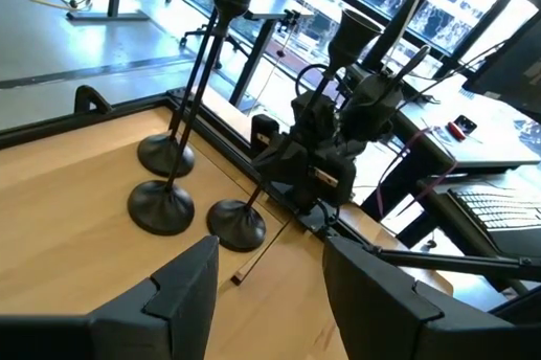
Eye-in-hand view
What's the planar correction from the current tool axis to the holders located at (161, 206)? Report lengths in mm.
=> left 87 mm; down 73 mm
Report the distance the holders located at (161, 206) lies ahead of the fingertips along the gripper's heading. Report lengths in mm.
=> 213 mm
